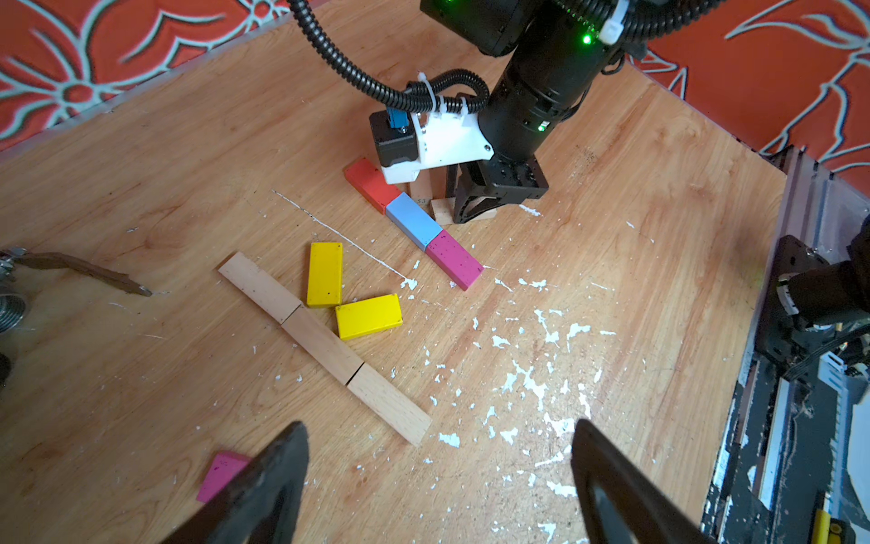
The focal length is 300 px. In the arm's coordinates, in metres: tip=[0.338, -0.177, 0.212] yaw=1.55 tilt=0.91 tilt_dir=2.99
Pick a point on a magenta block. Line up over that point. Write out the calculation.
Magenta block: pixel (448, 254)
Where the gripper would land: (406, 421)
Offset right in the picture ≈ 0.039 m
Offset up in the picture ≈ 0.148 m
Picture right, in the arm's axes = (cos(yaw), sin(yaw)) = (cos(1.55), sin(1.55)) = (0.021, 1.000)
Picture up, in the arm's axes = (-sin(yaw), cos(yaw)) = (-1.000, 0.021)
Move = offset right × picture right + offset up × picture up = 0.039 × (0.021, 1.000) + 0.148 × (-1.000, 0.021) = (-0.147, 0.042) m
Goal = tip + move = (0.338, -0.177) + (-0.147, 0.042) = (0.191, -0.135) m
Distance to move = √((-0.147)² + 0.042²) = 0.153 m
Lined up to begin with (within 0.02 m)? 0.153 ≥ 0.02, so no
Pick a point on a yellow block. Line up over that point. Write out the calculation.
Yellow block: pixel (369, 316)
Where the gripper would land: (406, 421)
Offset right in the picture ≈ -0.038 m
Offset up in the picture ≈ 0.083 m
Picture right, in the arm's axes = (cos(yaw), sin(yaw)) = (cos(1.55), sin(1.55)) = (0.021, 1.000)
Picture up, in the arm's axes = (-sin(yaw), cos(yaw)) = (-1.000, 0.021)
Move = offset right × picture right + offset up × picture up = -0.038 × (0.021, 1.000) + 0.083 × (-1.000, 0.021) = (-0.084, -0.036) m
Goal = tip + move = (0.338, -0.177) + (-0.084, -0.036) = (0.254, -0.213) m
Distance to move = √((-0.084)² + (-0.036)²) = 0.091 m
Lined up to begin with (within 0.02 m)? 0.091 ≥ 0.02, so no
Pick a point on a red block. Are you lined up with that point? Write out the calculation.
Red block: pixel (364, 176)
Where the gripper would land: (406, 421)
Offset right in the picture ≈ -0.056 m
Offset up in the picture ≈ 0.230 m
Picture right, in the arm's axes = (cos(yaw), sin(yaw)) = (cos(1.55), sin(1.55)) = (0.021, 1.000)
Picture up, in the arm's axes = (-sin(yaw), cos(yaw)) = (-1.000, 0.021)
Move = offset right × picture right + offset up × picture up = -0.056 × (0.021, 1.000) + 0.230 × (-1.000, 0.021) = (-0.231, -0.051) m
Goal = tip + move = (0.338, -0.177) + (-0.231, -0.051) = (0.107, -0.228) m
Distance to move = √((-0.231)² + (-0.051)²) = 0.237 m
Lined up (within 0.02 m)? 0.237 ≥ 0.02, so no
